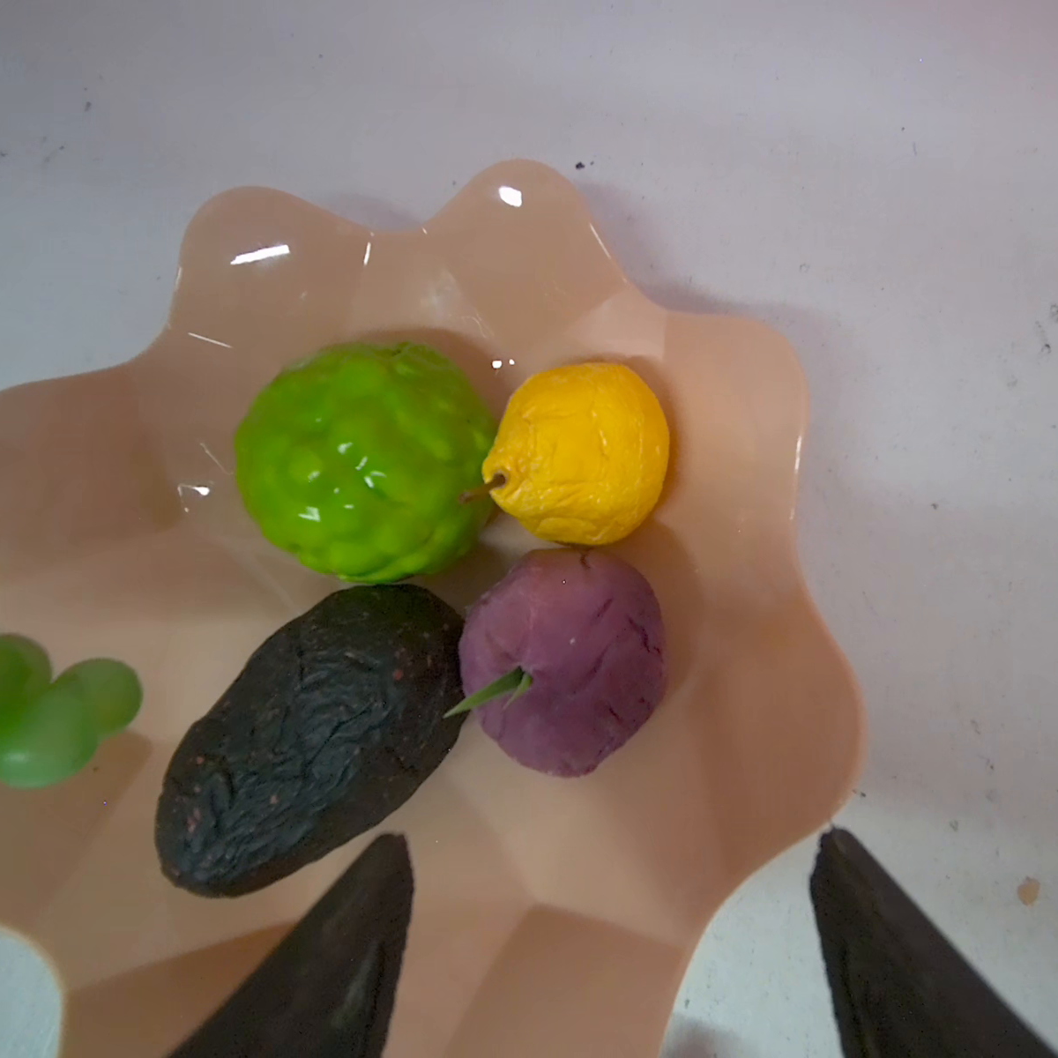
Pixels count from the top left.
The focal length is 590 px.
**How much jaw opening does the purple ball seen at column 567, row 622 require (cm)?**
Around 5.6 cm across.

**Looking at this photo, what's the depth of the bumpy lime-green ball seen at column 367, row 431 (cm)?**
15.4 cm, roughly.

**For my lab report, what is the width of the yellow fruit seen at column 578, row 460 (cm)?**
About 4.8 cm.

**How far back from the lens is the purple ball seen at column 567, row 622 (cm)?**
Its depth is about 14.9 cm.

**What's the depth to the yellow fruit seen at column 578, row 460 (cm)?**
Looks like 15.6 cm.

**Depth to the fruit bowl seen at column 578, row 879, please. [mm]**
162 mm from the camera.

